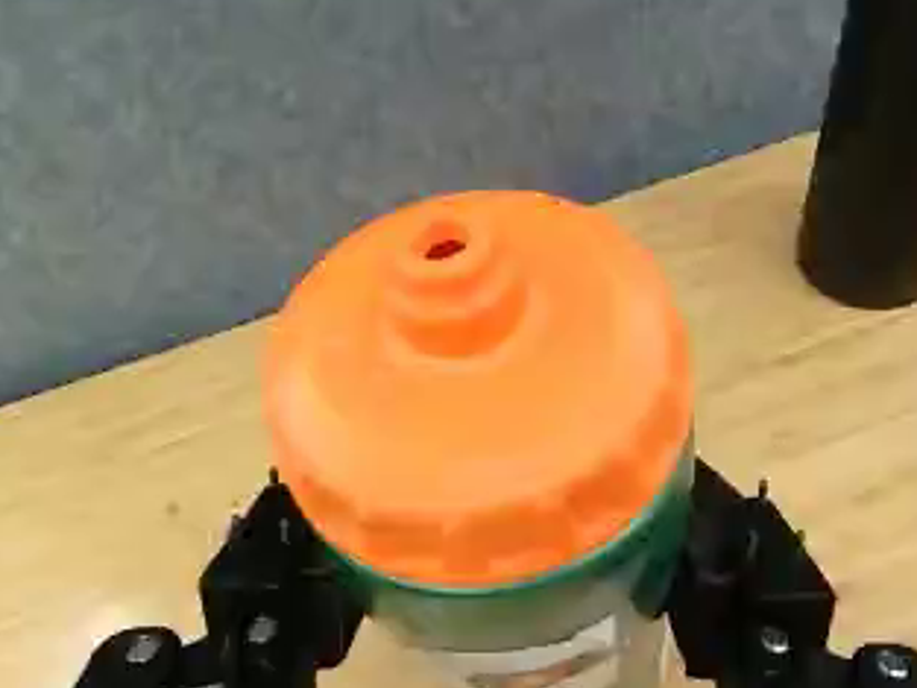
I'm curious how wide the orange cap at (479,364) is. Something like 62 mm.
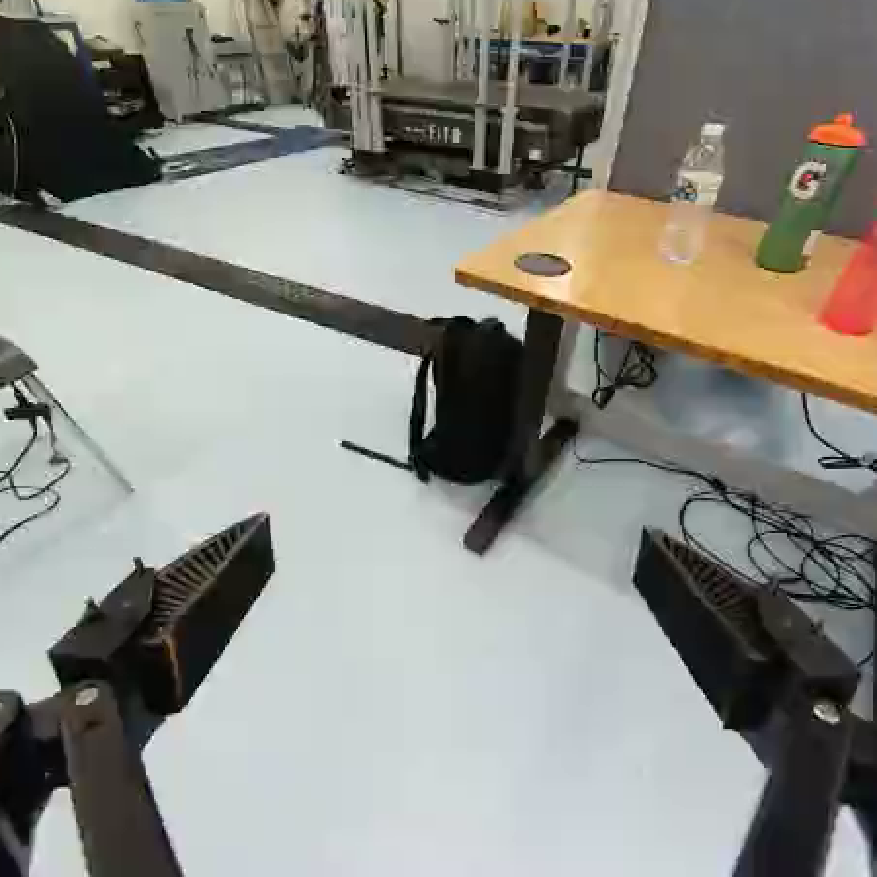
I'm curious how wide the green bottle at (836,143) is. Something like 72 mm.
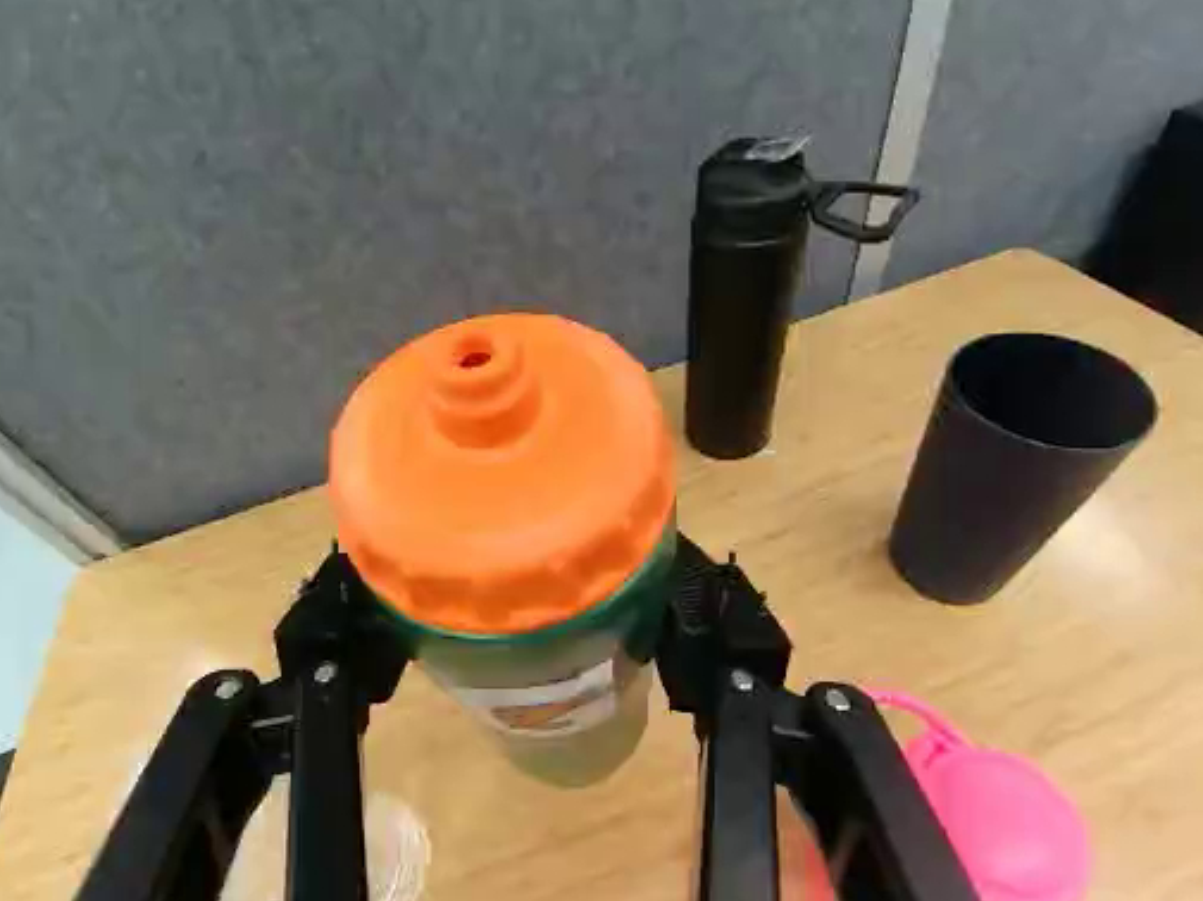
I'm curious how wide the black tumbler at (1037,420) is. Something like 91 mm.
